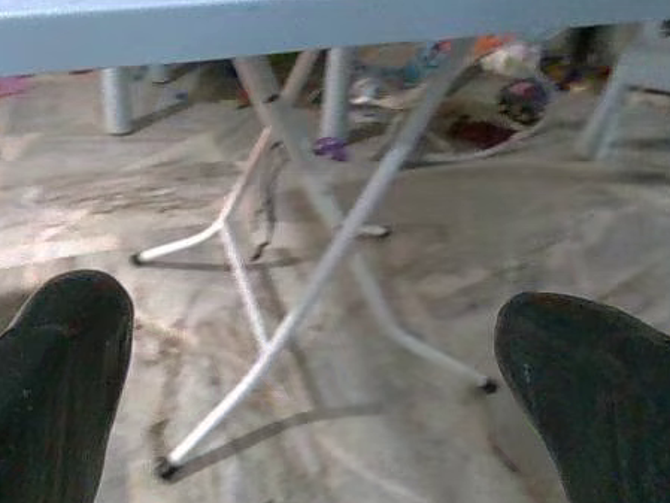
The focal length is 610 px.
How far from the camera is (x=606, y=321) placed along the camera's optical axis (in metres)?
0.09

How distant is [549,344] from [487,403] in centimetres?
101.6

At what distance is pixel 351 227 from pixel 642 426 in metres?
0.74

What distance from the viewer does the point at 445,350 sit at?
1145 mm

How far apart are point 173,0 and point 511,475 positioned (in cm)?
83.1

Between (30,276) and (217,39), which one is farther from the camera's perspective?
(30,276)

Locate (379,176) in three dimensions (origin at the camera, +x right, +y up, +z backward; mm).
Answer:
(56, 95, -788)

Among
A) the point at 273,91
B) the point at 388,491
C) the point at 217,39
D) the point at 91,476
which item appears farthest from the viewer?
the point at 388,491

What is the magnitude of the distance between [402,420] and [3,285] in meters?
0.85

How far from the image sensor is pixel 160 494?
2.844 feet

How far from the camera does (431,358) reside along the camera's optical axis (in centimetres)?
103.2

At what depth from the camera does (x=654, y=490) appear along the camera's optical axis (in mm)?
69

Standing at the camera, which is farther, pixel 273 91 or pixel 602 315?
pixel 273 91

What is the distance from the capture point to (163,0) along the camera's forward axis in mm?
417

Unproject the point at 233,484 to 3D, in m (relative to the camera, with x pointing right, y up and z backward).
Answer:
(-0.154, -0.353, -0.890)

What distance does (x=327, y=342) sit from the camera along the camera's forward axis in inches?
44.74

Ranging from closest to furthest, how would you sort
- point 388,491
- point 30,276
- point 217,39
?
point 217,39
point 388,491
point 30,276

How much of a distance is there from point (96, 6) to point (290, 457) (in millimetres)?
727

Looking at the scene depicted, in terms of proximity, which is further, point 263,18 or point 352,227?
point 352,227

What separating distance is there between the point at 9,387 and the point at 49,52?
0.40 m

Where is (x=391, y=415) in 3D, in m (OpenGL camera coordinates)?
(0.094, -0.277, -1.013)

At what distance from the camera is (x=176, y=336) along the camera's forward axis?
112.5cm

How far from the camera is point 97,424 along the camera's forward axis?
7.9 centimetres
